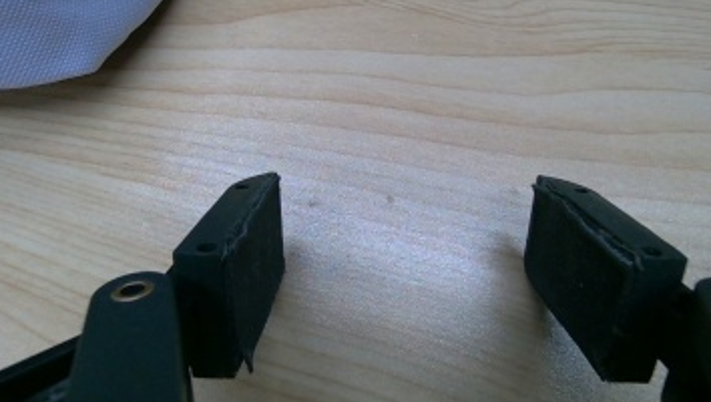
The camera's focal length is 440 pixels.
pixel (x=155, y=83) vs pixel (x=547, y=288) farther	pixel (x=155, y=83)
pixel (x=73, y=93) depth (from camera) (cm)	13.6
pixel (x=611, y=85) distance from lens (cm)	13.2
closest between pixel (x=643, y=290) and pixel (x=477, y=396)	pixel (x=643, y=290)
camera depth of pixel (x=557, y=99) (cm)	13.0
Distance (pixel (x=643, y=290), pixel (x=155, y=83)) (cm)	13.7
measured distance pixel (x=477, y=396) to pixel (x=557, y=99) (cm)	8.9
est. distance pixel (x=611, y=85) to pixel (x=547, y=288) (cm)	8.2
